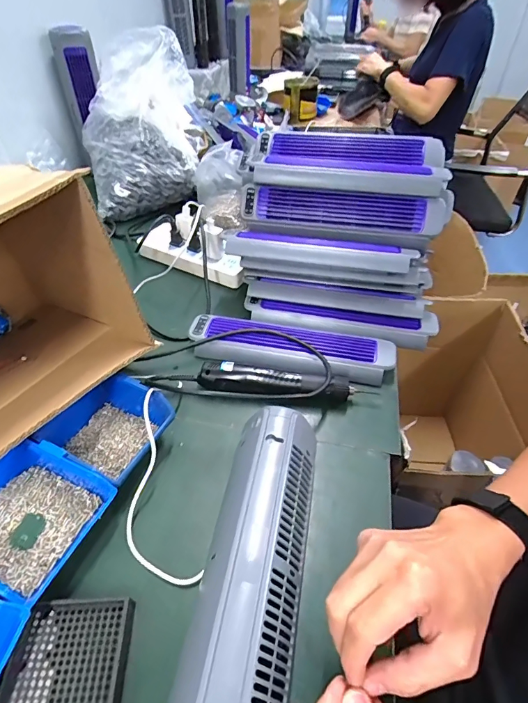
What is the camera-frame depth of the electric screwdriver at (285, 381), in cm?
53.0
